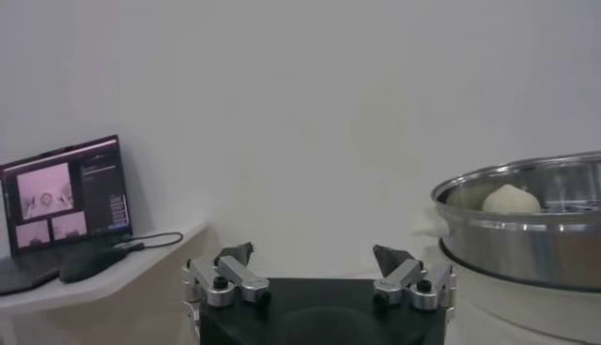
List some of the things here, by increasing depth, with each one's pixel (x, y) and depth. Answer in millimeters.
1. stainless steel steamer pot: [559, 247], 284 mm
2. white steamed bun: [508, 198], 457 mm
3. black computer mouse: [76, 267], 500 mm
4. black laptop: [59, 203], 792 mm

